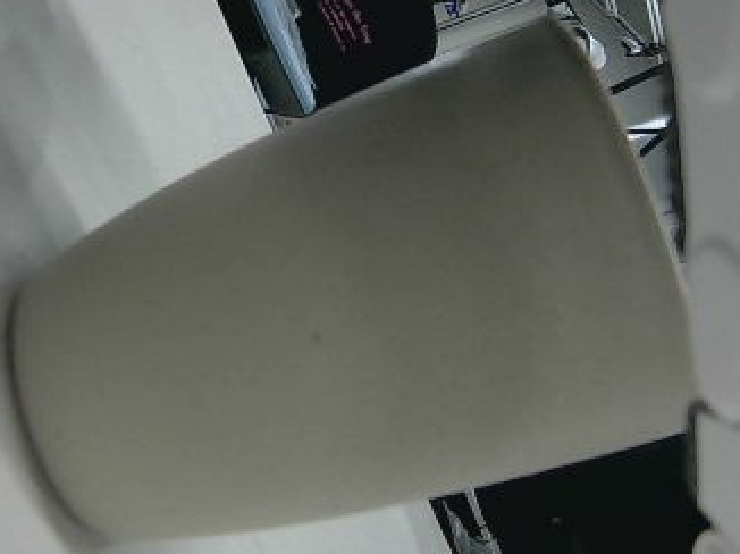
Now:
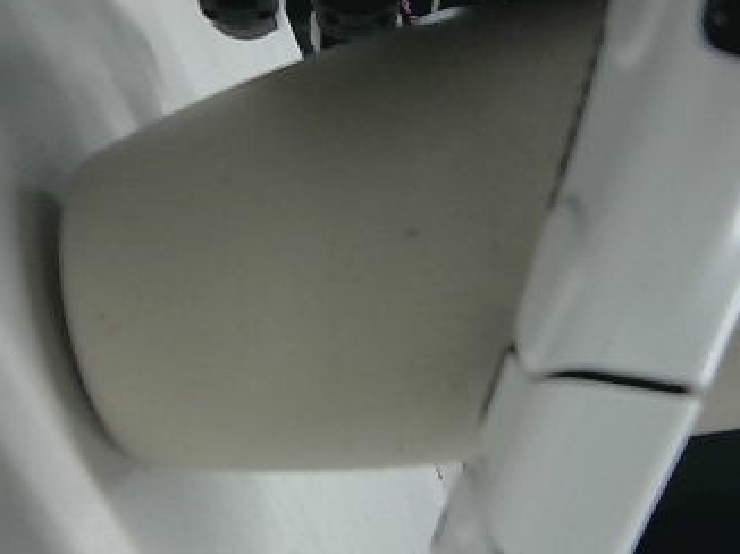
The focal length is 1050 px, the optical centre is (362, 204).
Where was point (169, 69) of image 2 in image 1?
[125, 136]
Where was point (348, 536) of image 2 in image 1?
out of view
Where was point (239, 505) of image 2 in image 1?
out of view
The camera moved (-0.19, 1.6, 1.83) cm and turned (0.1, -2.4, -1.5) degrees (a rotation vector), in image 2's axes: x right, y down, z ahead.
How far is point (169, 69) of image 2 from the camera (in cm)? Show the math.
Match in image 1: (125, 136)
Lens distortion: small
Without the rotation = (125, 136) rotated by (-0.1, 2.4, 1.5) degrees = (173, 133)
Disparity in y = 133 - 69 = 64 px
Pixels from centre = 133 - 204 = -71 px
Depth = (focal length × move down - pixels from centre × move ahead) / disparity = (1050 × 1.6 - (-71) × 1.83) / 64 = (1680 - (-129.93)) / 64 = 1809.93 / 64 = 28.3 cm
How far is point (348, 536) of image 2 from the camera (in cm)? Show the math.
Match in image 1: out of view, so can't triangulate
Estimated depth ≈ 31.0 cm
